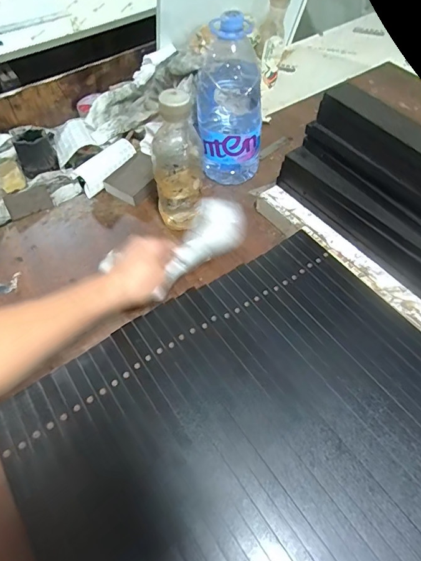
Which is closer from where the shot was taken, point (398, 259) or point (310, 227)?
point (398, 259)

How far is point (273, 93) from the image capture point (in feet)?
2.867

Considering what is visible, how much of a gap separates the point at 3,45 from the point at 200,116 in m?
0.713

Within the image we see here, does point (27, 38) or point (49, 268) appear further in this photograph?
point (27, 38)

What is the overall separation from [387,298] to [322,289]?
84 millimetres

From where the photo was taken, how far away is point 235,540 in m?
0.353

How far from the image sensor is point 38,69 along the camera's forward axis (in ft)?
3.514

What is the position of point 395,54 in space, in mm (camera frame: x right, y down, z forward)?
(439, -535, 902)

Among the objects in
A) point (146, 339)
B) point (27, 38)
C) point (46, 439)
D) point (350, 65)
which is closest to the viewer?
point (46, 439)

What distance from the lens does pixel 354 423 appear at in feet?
1.351

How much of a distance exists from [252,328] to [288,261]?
0.363 ft

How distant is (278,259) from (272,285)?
0.041 metres

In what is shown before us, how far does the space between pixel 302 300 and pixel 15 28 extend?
3.595 feet

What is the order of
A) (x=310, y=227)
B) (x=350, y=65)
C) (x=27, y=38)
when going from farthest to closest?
(x=27, y=38) → (x=350, y=65) → (x=310, y=227)

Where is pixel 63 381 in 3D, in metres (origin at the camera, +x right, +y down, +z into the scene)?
(-0.164, 0.114, 0.435)

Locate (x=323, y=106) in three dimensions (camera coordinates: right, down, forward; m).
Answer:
(0.145, -0.222, 0.489)

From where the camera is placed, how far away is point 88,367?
445 mm

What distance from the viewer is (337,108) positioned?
0.480 m

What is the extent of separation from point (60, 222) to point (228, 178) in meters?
0.293

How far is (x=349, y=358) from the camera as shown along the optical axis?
452 mm

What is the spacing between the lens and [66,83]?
29.85 inches

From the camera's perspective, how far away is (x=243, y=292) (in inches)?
19.78

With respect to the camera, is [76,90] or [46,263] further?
[76,90]
